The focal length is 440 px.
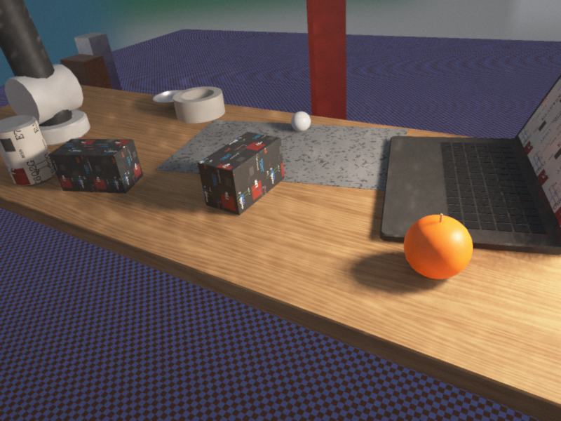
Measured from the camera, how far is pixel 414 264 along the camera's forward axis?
1.619 feet

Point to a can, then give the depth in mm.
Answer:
(25, 151), 767 mm

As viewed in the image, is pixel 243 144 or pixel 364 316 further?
pixel 243 144

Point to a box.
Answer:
(97, 165)

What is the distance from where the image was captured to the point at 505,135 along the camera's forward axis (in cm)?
260.6

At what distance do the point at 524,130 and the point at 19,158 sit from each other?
0.86m

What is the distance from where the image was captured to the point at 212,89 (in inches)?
41.12

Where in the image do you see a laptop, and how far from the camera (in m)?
[482,184], 0.651 m

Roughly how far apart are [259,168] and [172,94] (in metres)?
0.57

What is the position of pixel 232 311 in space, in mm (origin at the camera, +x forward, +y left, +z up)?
(1580, 171, -359)

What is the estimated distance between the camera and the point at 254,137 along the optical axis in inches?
27.93

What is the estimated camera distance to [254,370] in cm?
135.9

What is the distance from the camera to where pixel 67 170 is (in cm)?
74.6

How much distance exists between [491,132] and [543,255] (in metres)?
2.38

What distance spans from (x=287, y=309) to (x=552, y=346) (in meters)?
0.26

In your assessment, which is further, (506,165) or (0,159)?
(0,159)

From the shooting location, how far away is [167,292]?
1690 millimetres

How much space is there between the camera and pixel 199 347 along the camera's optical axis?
4.767 ft

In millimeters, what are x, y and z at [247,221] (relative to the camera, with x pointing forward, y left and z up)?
(645, 48, -16)

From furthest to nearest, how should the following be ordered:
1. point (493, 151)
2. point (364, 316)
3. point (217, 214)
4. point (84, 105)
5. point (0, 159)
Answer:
point (84, 105) → point (0, 159) → point (493, 151) → point (217, 214) → point (364, 316)
